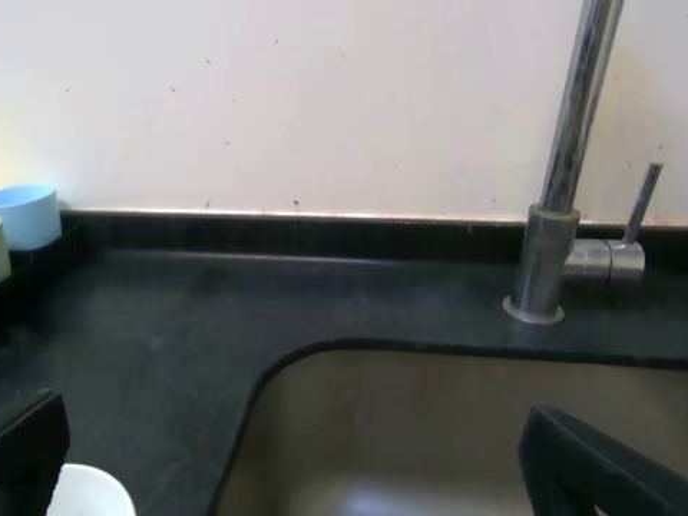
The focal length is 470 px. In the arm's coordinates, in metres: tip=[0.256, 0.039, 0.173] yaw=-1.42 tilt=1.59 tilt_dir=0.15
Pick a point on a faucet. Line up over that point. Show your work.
Faucet: at (556, 257)
Spot straight below the gripper: below the picture
Offset right in the picture ≈ 0.201 m
Offset up in the picture ≈ 0.275 m
Picture right, in the arm's axes = (cos(yaw), sin(yaw)) = (cos(-1.42), sin(-1.42)) = (0.150, -0.989)
Picture up, in the arm's axes = (-sin(yaw), cos(yaw)) = (0.989, 0.150)
Move = offset right * picture right + offset up * picture up = 0.201 * (0.150, -0.989) + 0.275 * (0.989, 0.150) = (0.302, -0.158) m
Goal = tip + move = (0.256, 0.039) + (0.302, -0.158) = (0.558, -0.119) m
Distance to move = sqrt(0.302^2 + (-0.158)^2) = 0.341 m
Lined up to begin with (within 0.02 m)? 0.341 >= 0.02, so no
